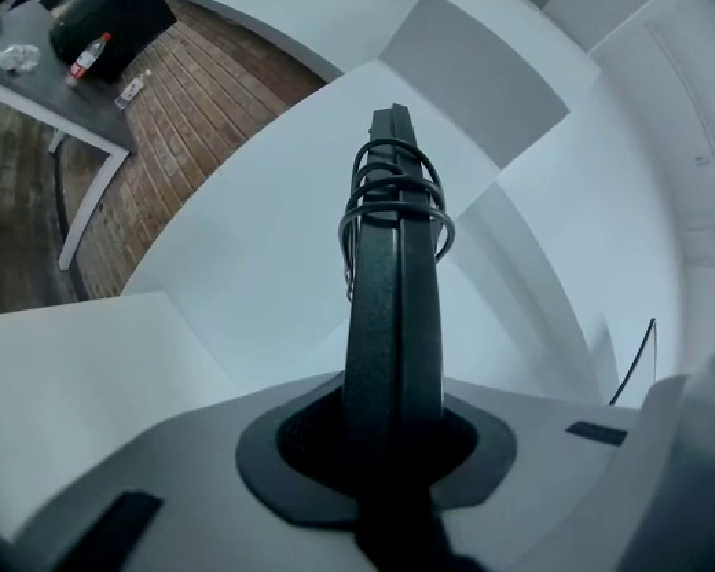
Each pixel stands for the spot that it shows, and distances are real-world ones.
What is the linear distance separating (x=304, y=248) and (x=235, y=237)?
137 millimetres

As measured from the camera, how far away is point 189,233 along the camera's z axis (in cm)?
35.0

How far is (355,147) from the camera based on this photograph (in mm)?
346

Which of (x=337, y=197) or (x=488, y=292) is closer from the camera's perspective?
(x=337, y=197)

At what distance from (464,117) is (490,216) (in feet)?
0.868

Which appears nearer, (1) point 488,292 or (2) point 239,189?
(2) point 239,189

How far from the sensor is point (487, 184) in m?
0.356

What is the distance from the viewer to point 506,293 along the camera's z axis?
55.3cm

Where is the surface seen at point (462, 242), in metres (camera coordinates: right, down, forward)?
(0.297, -0.121, 0.539)

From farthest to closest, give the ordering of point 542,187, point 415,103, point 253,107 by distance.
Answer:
1. point 253,107
2. point 542,187
3. point 415,103

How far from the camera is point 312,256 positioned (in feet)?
1.172

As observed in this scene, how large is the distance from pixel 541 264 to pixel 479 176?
29.9 centimetres

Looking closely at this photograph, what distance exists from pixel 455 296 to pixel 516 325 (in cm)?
25.0

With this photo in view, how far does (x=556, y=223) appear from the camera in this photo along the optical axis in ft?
1.297

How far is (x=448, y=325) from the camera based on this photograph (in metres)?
0.554

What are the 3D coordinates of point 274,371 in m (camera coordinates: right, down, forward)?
(-0.158, 0.164, 0.368)

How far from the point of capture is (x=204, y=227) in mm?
350

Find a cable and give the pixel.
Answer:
(395,193)
